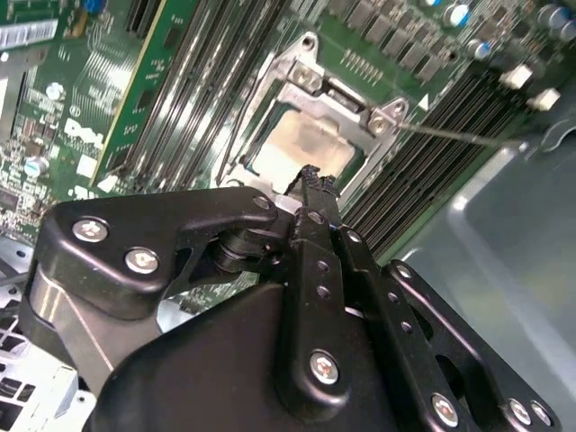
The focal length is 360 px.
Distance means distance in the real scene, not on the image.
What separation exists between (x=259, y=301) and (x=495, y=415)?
58 mm

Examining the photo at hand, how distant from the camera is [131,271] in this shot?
0.066 metres

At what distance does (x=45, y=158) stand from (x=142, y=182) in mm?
55

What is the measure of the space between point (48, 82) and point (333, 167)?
146mm

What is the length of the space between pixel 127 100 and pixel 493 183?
0.620ft

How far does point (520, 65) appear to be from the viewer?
6.15 inches

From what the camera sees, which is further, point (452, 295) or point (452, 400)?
point (452, 295)

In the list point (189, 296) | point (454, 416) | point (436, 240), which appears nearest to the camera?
point (454, 416)

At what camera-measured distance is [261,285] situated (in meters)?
0.086

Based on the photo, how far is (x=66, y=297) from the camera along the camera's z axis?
2.59 inches

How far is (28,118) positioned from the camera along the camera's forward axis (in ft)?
0.588

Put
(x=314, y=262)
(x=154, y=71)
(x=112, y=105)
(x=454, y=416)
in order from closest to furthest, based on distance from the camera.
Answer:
(x=454, y=416)
(x=314, y=262)
(x=154, y=71)
(x=112, y=105)

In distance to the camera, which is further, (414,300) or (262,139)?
(262,139)

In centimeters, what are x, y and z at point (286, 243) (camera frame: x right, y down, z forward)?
(0.0, 0.9, 11.3)

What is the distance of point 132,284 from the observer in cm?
6.4

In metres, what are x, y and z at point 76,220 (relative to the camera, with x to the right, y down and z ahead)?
(-0.041, 0.001, 0.070)

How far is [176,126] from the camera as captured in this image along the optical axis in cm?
18.1

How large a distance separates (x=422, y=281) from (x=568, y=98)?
132 mm

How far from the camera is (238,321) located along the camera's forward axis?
0.071 m

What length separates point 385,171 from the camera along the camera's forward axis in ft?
0.652

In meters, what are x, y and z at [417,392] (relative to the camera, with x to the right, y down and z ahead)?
(0.024, 0.033, 0.066)

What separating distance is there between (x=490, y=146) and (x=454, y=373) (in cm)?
14.2
